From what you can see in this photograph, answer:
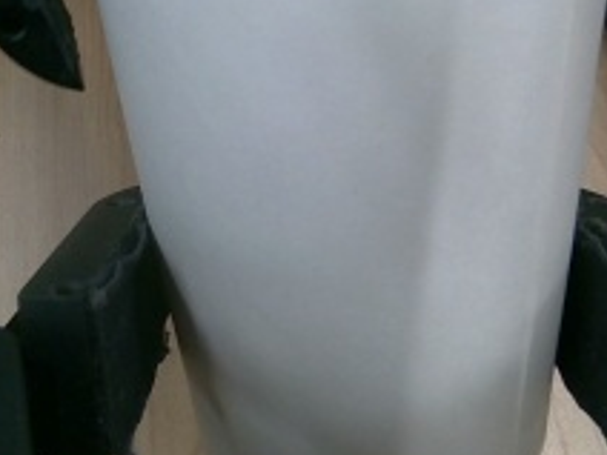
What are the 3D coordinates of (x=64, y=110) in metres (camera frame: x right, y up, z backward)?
(-0.074, 0.036, -0.190)

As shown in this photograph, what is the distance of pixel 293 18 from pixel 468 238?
0.03 meters

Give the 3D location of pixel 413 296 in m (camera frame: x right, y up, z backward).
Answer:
(0.012, -0.007, -0.067)

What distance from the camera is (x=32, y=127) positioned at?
0.19 meters

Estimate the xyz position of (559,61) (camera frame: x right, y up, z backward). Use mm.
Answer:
(25, 16, -61)

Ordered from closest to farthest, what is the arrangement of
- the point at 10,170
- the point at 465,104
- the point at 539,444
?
1. the point at 465,104
2. the point at 539,444
3. the point at 10,170

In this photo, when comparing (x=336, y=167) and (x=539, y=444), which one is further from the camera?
(x=539, y=444)

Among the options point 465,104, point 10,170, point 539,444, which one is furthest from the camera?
point 10,170

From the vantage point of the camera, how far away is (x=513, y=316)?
72 millimetres

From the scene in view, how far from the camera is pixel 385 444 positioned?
2.99 inches

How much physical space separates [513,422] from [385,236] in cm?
3.4

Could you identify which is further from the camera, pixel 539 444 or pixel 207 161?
pixel 539 444

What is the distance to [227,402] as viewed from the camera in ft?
0.27

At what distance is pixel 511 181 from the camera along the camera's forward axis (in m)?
0.06

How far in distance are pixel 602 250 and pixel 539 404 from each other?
22 millimetres

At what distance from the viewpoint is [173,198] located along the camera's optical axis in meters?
0.07

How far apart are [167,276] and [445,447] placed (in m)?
0.04

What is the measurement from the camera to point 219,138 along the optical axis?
0.06 metres

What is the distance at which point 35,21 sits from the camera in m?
0.08

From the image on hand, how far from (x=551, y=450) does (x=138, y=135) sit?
126 mm

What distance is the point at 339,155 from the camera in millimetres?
60

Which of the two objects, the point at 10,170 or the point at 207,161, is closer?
the point at 207,161

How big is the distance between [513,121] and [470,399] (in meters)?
0.03
